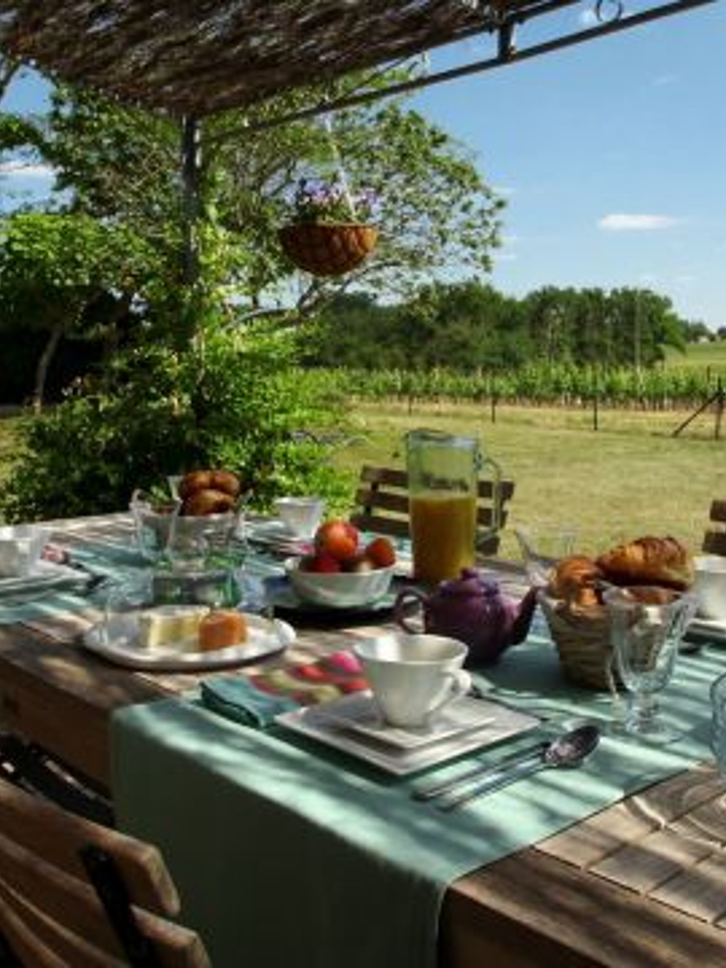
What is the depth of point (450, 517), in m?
1.859
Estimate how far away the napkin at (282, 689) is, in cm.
131.1
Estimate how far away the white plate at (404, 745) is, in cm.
114.3
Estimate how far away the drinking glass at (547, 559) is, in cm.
162.5
